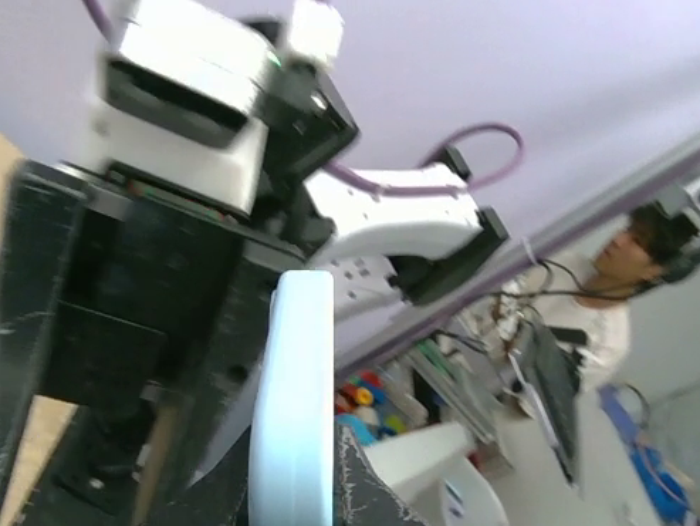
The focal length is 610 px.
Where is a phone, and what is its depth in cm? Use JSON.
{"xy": [293, 410], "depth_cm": 9.1}
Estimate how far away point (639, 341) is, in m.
2.690
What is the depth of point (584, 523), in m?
2.542
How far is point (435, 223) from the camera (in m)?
0.477
